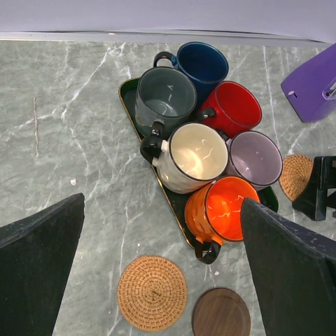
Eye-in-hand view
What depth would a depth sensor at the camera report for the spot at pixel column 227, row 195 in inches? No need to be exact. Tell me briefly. Depth: 17 inches.
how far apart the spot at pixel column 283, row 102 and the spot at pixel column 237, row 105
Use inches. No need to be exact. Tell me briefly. About 7 inches, straight-line.
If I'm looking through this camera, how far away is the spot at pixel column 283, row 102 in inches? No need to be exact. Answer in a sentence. I'd estimate 23 inches.
